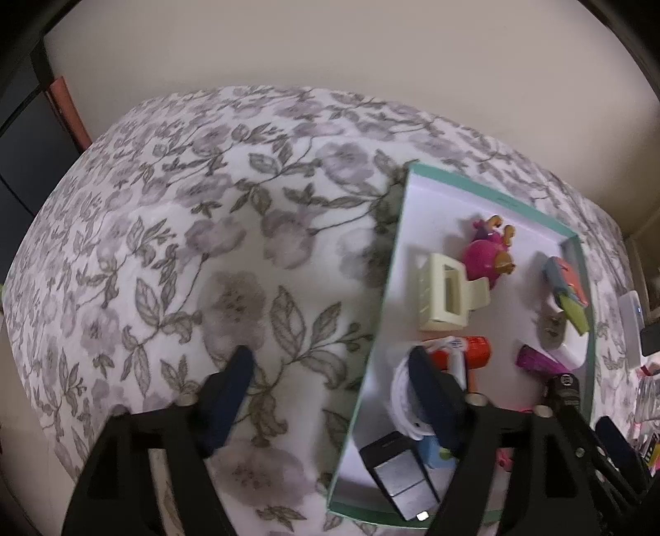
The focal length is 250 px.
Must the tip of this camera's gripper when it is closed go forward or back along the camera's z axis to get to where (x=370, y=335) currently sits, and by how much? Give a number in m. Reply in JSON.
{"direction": "forward", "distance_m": 0.050}

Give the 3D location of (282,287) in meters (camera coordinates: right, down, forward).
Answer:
(-0.036, 0.003, 0.197)

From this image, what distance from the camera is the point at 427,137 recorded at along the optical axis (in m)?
0.283

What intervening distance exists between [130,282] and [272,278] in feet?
0.514

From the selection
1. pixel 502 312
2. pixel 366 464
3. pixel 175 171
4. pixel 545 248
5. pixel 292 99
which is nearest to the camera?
pixel 366 464

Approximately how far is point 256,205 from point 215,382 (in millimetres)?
194

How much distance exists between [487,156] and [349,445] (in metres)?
0.381

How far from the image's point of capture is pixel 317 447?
0.485ft

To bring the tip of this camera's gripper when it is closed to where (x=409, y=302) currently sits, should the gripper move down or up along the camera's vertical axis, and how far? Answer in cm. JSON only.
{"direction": "up", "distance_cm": 2.1}

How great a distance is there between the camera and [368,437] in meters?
0.148

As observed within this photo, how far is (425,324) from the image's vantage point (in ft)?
0.546

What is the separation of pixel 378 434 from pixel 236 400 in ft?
0.369

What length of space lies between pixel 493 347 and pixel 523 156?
34.2 centimetres

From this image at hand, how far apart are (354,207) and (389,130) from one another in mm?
156

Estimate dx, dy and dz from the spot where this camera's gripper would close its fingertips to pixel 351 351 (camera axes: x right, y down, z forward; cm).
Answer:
(1.6, 1.4, 4.6)

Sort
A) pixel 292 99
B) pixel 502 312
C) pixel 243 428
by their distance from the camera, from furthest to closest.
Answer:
pixel 292 99 > pixel 502 312 > pixel 243 428

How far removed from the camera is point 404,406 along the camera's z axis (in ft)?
0.439

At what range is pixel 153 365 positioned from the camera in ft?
0.551

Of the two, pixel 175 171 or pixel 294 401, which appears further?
pixel 175 171

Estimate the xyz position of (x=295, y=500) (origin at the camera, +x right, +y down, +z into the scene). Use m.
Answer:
(-0.024, 0.153, 0.129)

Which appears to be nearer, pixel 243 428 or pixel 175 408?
pixel 175 408

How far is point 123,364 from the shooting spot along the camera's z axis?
166 mm

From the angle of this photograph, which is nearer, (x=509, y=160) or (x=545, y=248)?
(x=545, y=248)

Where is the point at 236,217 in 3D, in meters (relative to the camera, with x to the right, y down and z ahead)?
(-0.090, -0.064, 0.227)

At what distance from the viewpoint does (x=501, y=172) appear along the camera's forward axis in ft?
0.857

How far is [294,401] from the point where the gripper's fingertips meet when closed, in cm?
6.1

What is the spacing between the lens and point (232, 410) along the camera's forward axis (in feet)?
0.255
